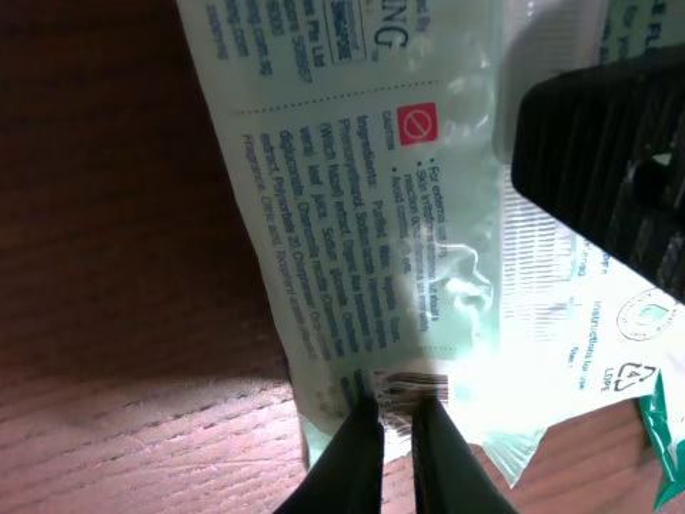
From where this photo was taken, how far away is the spot at (521, 440)?
A: 11.9 centimeters
B: 6.1 centimeters
C: 45.0 centimeters
D: 23.1 centimeters
Answer:
A
What's the camera's distance to the spot at (293, 40)?
A: 22.3 centimeters
B: 6.5 centimeters
C: 41.4 centimeters
D: 12.0 centimeters
Answer:
B
Estimate depth: the spot at (330, 284).
A: 5.4 centimeters
B: 8.5 centimeters
C: 2.2 centimeters
D: 3.5 centimeters
Answer:
B
Depth check: is the spot at (109, 34) in front of the spot at (577, 434) from the camera's point of view?
A: No
B: Yes
Answer:
B
The spot at (521, 440) to the spot at (293, 40), how far?
A: 11.0 centimeters
B: 7.1 centimeters
Answer:
A
Give me the direct distance from the spot at (577, 434) to the spot at (286, 286).
A: 23.3 centimeters
B: 7.3 centimeters
C: 15.8 centimeters
D: 10.8 centimeters
Answer:
D
